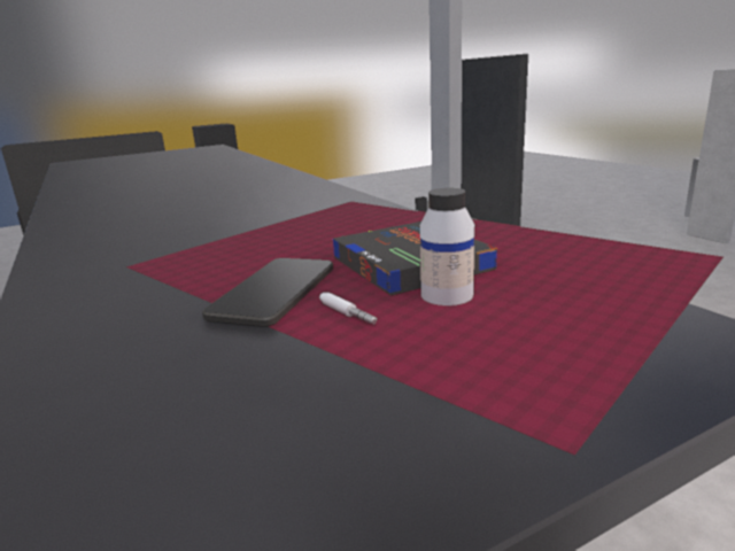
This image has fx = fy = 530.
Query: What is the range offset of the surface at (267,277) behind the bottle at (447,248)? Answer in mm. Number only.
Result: 82
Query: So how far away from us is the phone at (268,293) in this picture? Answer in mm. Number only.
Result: 468
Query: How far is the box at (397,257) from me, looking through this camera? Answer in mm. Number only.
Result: 494
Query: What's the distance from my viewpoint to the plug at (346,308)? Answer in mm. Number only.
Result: 429
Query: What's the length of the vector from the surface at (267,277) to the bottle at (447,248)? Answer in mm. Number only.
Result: 183
